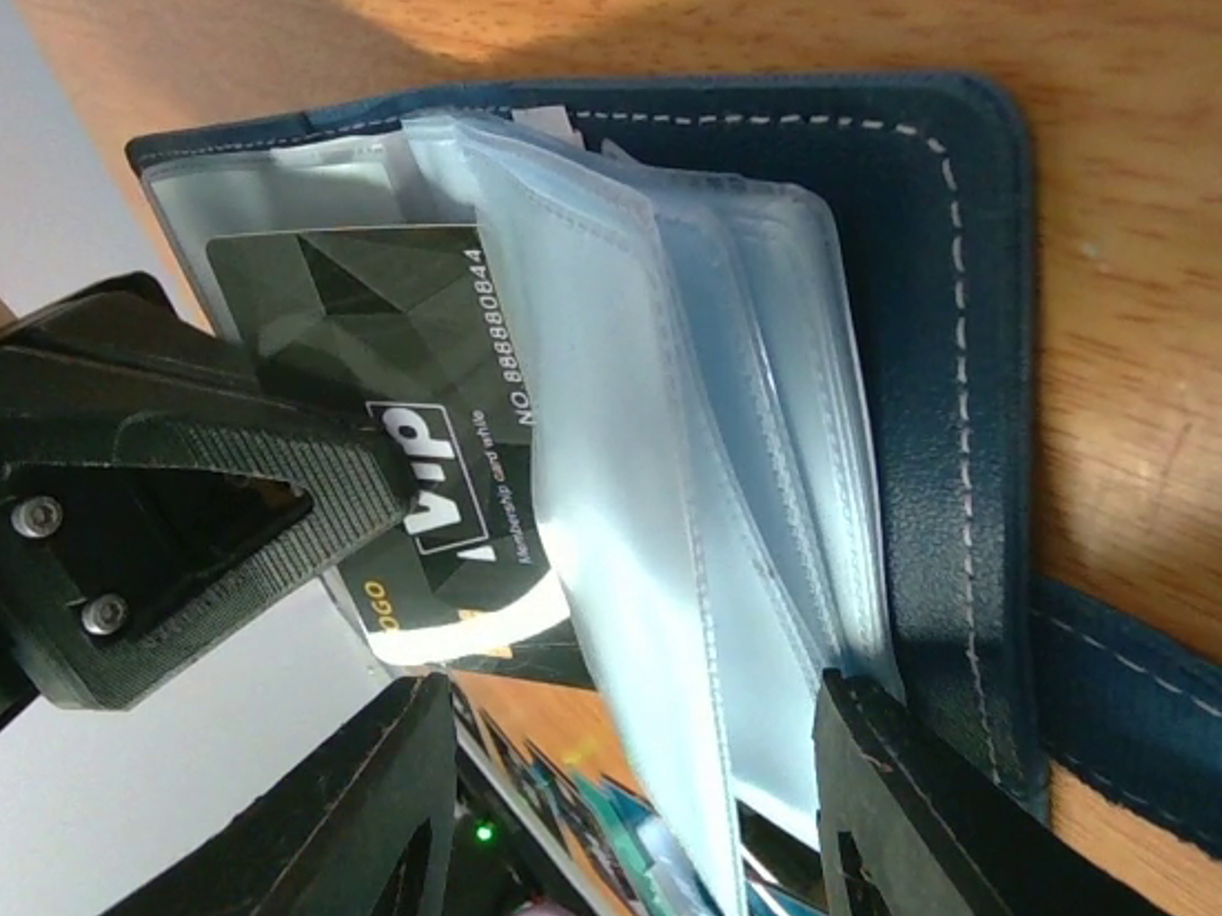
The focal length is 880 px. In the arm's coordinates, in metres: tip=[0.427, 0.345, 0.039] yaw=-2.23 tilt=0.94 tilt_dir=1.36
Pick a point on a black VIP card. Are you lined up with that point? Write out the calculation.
Black VIP card: at (378, 322)
Going straight down, the gripper lands at: (700, 669)
Error right in the picture ~ -0.063 m
Error up in the picture ~ 0.013 m
Picture right, in the arm's axes = (cos(yaw), sin(yaw)) = (cos(-2.23), sin(-2.23)) = (-0.612, -0.790)
Picture up, in the arm's axes = (-sin(yaw), cos(yaw)) = (0.790, -0.612)
Move = error right * picture right + error up * picture up = -0.063 * (-0.612, -0.790) + 0.013 * (0.790, -0.612) = (0.049, 0.042) m
Goal = tip + move = (0.427, 0.345) + (0.049, 0.042) = (0.476, 0.387) m
Length of the move = sqrt(0.049**2 + 0.042**2) = 0.065 m
Lined up (within 0.02 m)? 0.065 >= 0.02, so no
